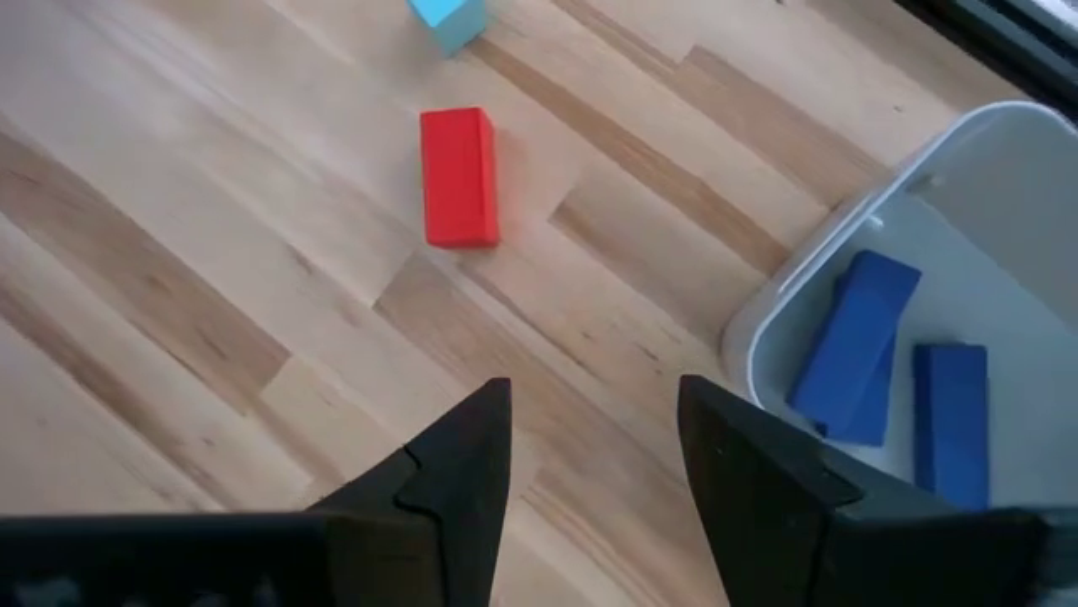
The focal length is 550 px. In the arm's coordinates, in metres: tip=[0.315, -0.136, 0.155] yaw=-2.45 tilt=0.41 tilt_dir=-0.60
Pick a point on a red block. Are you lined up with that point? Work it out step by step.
Red block: pixel (458, 132)
Where the gripper would land: (611, 354)
Gap right in the image ≈ -0.069 m
Gap up in the image ≈ 0.102 m
Image right, in the arm's axes = (cos(yaw), sin(yaw)) = (cos(-2.45), sin(-2.45)) = (-0.770, -0.638)
Image up, in the arm's axes = (-sin(yaw), cos(yaw)) = (0.638, -0.770)
Move = gap right · image right + gap up · image up = -0.069 · (-0.770, -0.638) + 0.102 · (0.638, -0.770) = (0.118, -0.035) m
New position = tip + move = (0.315, -0.136) + (0.118, -0.035) = (0.433, -0.171) m
Length of the move = √(0.118² + (-0.035)²) = 0.123 m
Lined up (within 0.02 m)? 0.123 ≥ 0.02, so no
